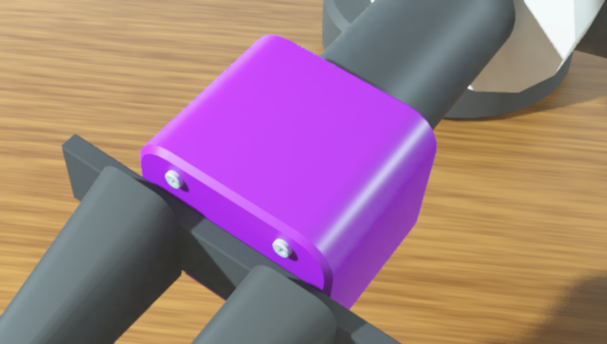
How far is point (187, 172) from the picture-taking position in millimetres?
228

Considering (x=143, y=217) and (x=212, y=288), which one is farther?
(x=212, y=288)

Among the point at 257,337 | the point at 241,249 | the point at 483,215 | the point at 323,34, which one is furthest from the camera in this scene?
the point at 323,34

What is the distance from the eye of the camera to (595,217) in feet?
1.364

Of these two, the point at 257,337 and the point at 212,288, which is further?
the point at 212,288

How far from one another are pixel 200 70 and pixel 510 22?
0.229 metres

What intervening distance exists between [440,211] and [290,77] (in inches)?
7.36

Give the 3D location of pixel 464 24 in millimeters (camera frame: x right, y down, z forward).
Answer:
(49, -45, 281)

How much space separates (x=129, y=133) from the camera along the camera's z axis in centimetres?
45.3

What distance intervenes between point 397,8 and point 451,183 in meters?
0.167

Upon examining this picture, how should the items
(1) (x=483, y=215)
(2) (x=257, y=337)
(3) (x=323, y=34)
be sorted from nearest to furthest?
(2) (x=257, y=337) → (1) (x=483, y=215) → (3) (x=323, y=34)

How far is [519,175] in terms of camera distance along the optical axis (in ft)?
1.428

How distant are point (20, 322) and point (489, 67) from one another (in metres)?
0.188

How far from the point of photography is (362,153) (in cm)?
23.3

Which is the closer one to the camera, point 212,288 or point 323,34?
point 212,288

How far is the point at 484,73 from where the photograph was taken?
33.0 cm

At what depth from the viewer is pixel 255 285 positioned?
0.719 feet

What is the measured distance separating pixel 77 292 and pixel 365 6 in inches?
11.65

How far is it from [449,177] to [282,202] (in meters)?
0.224

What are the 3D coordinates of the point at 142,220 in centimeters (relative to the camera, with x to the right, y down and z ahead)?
(-4.0, 1.2, 22.9)

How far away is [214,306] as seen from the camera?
37.5 cm

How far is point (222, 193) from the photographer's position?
225mm

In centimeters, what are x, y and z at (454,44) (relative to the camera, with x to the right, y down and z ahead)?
(4.5, -3.8, 27.7)
